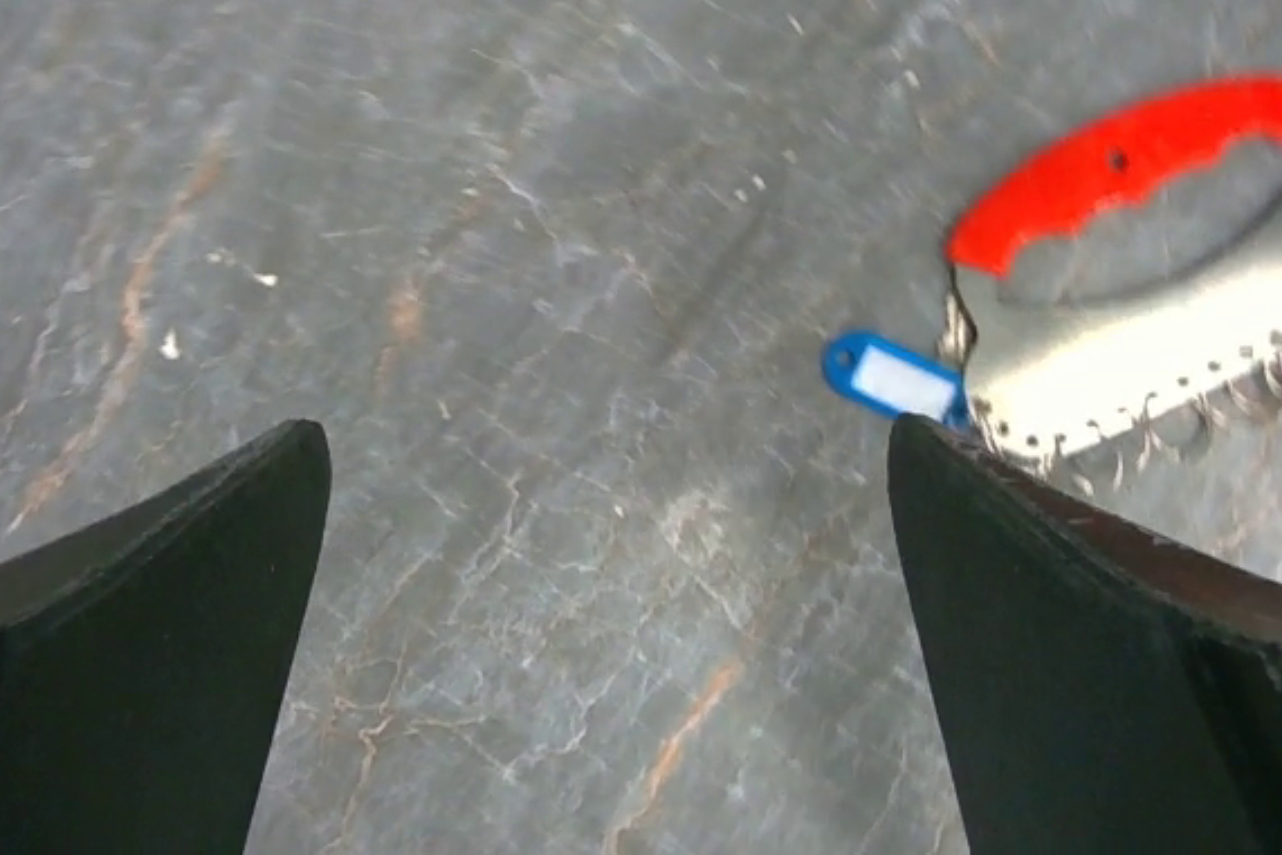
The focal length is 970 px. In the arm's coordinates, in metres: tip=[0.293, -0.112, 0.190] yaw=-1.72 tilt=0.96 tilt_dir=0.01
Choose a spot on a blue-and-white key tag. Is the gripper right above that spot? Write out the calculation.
Blue-and-white key tag: at (892, 378)
Where the gripper would land: (725, 404)
Gap right in the picture ≈ 0.054 m
Gap up in the picture ≈ 0.008 m
Picture right, in the arm's axes = (cos(yaw), sin(yaw)) = (cos(-1.72), sin(-1.72)) = (-0.149, -0.989)
Picture up, in the arm's axes = (-sin(yaw), cos(yaw)) = (0.989, -0.149)
Move = gap right × picture right + gap up × picture up = 0.054 × (-0.149, -0.989) + 0.008 × (0.989, -0.149) = (0.000, -0.055) m
Target = tip + move = (0.293, -0.112) + (0.000, -0.055) = (0.293, -0.167) m
Distance to move = √(0.000² + (-0.055)²) = 0.055 m
Lined up (within 0.02 m)? 0.055 ≥ 0.02, so no
